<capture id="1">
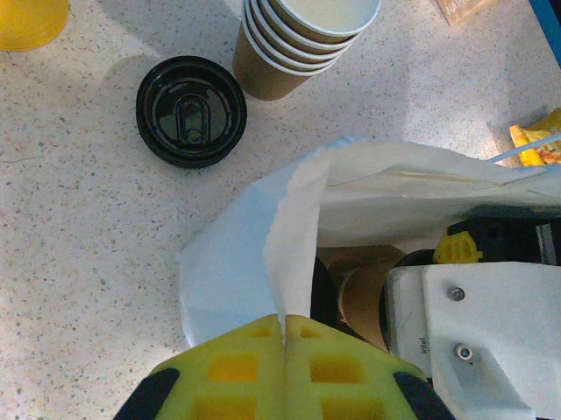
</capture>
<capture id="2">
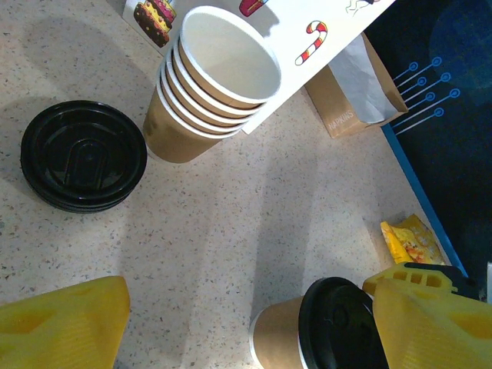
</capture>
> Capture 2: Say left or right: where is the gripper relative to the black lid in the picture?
Right.
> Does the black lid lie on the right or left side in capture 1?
Left.
